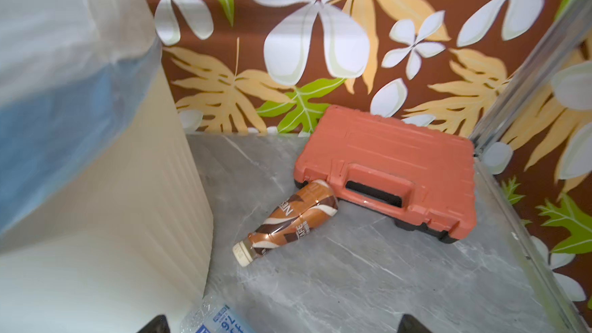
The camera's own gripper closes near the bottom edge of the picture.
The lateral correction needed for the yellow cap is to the left.
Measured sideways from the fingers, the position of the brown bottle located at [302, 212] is 0.033 m to the right.
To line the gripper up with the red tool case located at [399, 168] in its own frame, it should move 0.191 m to the right and 0.034 m down.
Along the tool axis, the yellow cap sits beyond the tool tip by 0.189 m.
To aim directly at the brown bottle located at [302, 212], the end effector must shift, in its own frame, down.
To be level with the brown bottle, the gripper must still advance 0.212 m.
